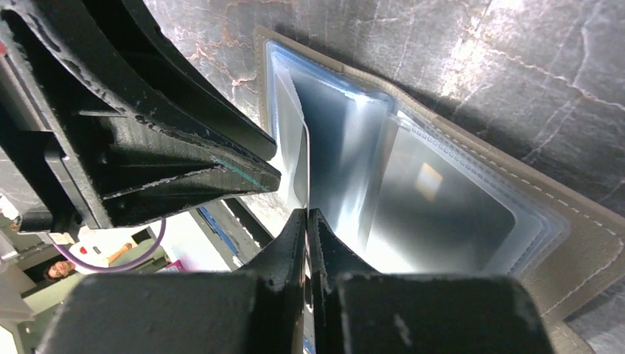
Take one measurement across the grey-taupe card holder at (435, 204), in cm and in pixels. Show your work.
True size ≈ 16.6 cm
Edge pixels: (261, 104), (592, 297)
Apparent size = sqrt((592 - 261)^2 + (297 - 104)^2) = 383 px
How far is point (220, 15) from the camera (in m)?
0.18
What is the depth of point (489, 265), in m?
0.11
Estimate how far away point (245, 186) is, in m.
0.16
